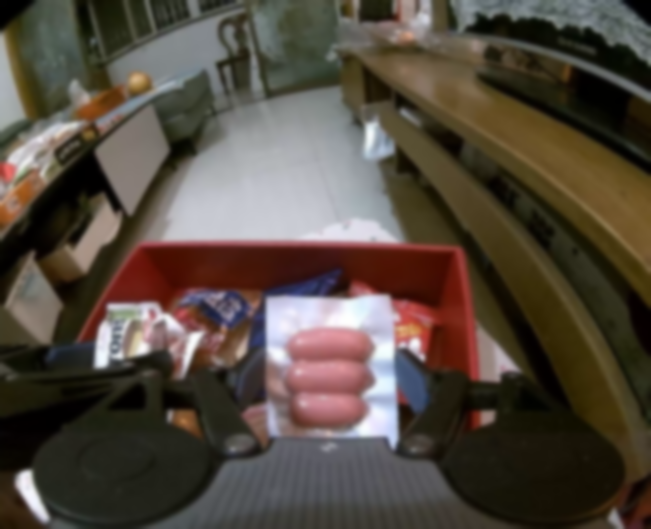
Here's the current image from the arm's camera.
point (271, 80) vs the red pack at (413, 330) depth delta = 1.842 metres
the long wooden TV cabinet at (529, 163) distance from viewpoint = 0.178 metres
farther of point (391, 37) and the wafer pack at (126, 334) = point (391, 37)
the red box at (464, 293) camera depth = 0.171 metres
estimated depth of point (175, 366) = 0.161 metres
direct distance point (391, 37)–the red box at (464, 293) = 0.869 metres
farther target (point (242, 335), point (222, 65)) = point (222, 65)
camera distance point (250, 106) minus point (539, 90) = 1.630 metres
